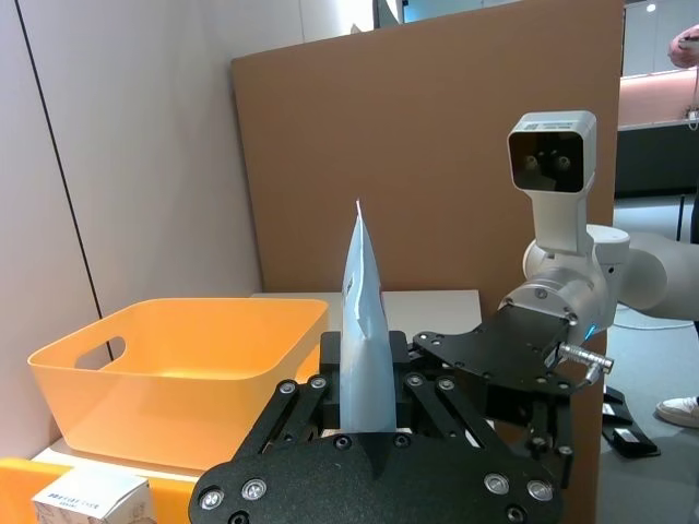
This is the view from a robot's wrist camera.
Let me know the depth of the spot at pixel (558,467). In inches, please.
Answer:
about 6.7 in
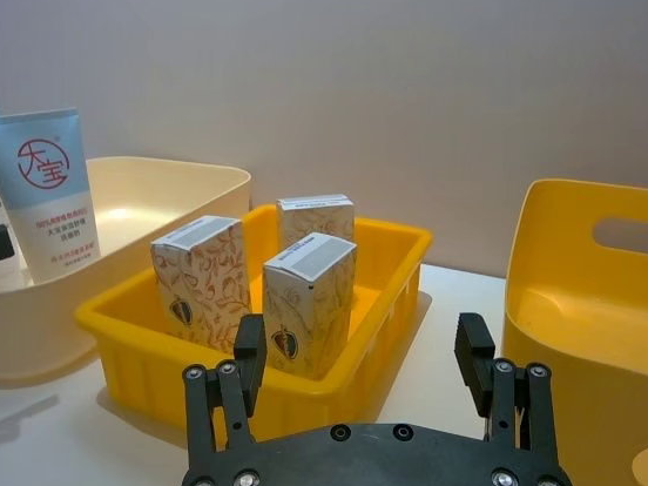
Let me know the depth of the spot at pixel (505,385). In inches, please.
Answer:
about 5.6 in
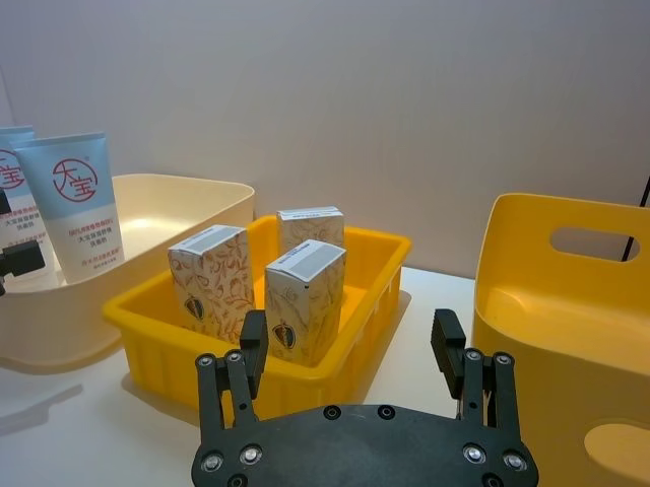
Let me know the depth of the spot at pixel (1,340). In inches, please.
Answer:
about 12.3 in
